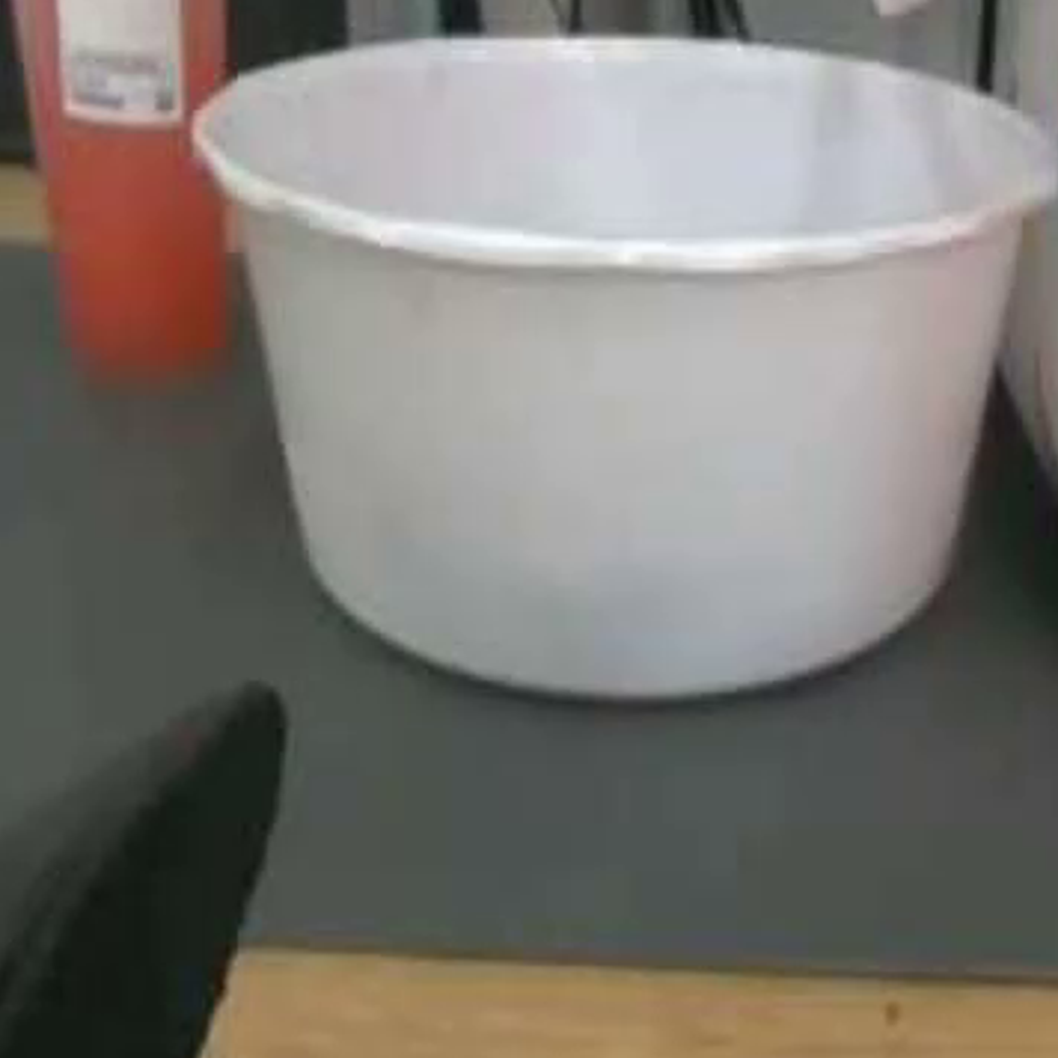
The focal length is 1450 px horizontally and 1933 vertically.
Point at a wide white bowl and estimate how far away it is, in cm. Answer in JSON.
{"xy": [634, 319], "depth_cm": 30.5}
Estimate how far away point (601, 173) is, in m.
0.51
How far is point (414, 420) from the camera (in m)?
0.33
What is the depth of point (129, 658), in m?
0.36
